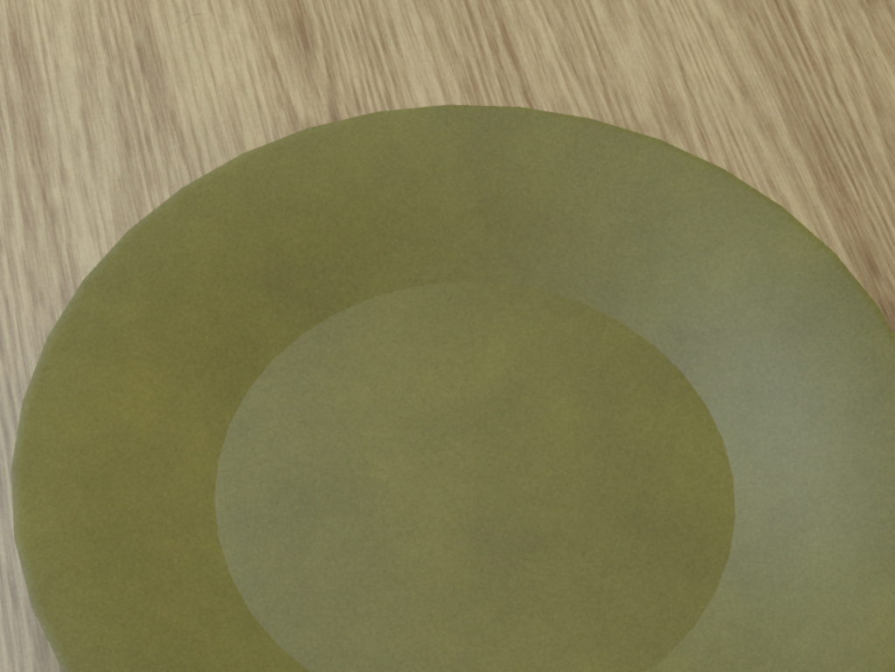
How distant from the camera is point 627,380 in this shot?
2.191 feet

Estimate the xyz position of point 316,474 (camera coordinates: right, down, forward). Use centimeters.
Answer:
(-3.8, 4.1, 64.5)

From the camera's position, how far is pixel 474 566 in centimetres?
62.8

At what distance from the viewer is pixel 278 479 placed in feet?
2.11

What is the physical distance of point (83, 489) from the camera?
0.62 metres

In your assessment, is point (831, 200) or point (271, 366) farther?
point (831, 200)

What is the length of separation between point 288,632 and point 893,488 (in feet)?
0.58

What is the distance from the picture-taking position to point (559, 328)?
67.9cm

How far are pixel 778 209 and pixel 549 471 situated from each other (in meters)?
0.11

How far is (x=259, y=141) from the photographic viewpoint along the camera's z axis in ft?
2.38

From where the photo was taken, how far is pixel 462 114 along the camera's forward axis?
2.306 feet

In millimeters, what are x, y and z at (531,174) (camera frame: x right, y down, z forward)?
(27, -51, 698)

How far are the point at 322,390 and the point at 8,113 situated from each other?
15.7 centimetres

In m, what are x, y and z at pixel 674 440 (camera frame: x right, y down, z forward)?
(0.067, 0.031, 0.655)

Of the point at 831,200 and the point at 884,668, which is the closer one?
the point at 884,668

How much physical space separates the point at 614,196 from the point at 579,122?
27 mm

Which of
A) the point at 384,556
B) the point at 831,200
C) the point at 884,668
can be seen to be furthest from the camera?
the point at 831,200

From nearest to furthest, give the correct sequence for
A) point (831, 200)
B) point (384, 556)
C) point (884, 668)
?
point (884, 668)
point (384, 556)
point (831, 200)

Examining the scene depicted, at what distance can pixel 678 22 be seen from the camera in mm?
763

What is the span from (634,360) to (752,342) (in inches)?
1.42

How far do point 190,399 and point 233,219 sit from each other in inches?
2.45

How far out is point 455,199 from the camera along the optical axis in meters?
0.70
